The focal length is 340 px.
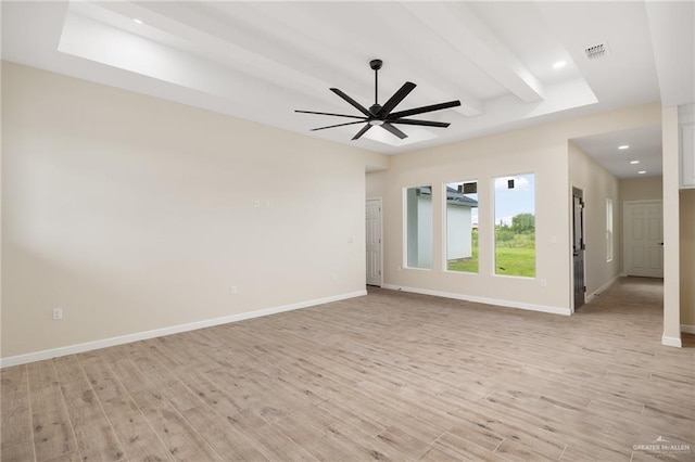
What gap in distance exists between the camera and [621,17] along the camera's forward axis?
2.89 m

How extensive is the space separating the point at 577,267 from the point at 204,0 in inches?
251

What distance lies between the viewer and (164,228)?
4.46m

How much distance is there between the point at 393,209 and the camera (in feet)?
25.5

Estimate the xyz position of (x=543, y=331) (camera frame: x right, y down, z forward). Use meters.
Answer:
(2.55, 1.31, 4.47)

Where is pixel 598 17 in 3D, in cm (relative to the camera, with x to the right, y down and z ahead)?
(209, -177, 286)

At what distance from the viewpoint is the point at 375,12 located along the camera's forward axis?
3.10m

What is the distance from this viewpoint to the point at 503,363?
338 centimetres

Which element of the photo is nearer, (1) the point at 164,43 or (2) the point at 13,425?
(2) the point at 13,425

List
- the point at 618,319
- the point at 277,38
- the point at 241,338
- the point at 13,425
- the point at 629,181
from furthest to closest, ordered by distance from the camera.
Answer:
the point at 629,181, the point at 618,319, the point at 241,338, the point at 277,38, the point at 13,425

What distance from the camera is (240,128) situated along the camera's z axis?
5.24m

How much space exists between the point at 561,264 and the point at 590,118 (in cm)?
223

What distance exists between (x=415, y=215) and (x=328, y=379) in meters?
5.28

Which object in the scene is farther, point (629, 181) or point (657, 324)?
point (629, 181)

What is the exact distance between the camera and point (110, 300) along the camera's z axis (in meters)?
4.01

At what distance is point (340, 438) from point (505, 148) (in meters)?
5.51

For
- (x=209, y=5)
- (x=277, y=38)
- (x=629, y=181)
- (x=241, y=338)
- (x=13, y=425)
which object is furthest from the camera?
(x=629, y=181)

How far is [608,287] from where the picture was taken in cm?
780

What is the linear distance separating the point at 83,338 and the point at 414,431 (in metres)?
3.73

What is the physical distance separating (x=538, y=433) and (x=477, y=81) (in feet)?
14.2

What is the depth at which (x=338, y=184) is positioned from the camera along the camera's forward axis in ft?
22.0

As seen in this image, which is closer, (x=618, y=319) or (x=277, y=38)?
(x=277, y=38)

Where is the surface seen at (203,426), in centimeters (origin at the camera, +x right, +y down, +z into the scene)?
(-97, 132, 231)
